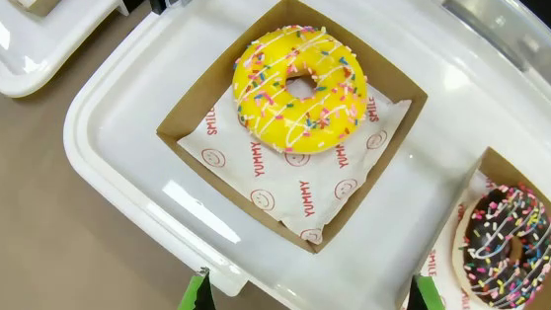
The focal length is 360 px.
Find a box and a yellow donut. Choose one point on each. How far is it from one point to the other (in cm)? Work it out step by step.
Box: at (288, 11), depth ≈ 24.9 cm
Yellow donut: at (315, 123), depth ≈ 22.6 cm
Offset in the image plane ≈ 9.3 cm
Depth offset = 24.9 − 22.6 = 2.3 cm
Distance = √(offset in the image plane² + depth offset²) = √(9.3² + 2.3²) = 9.6 cm
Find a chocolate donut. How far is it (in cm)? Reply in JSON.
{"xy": [504, 248], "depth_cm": 21.9}
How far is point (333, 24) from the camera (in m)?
0.244
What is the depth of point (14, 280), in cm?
22.1
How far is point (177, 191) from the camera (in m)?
0.238
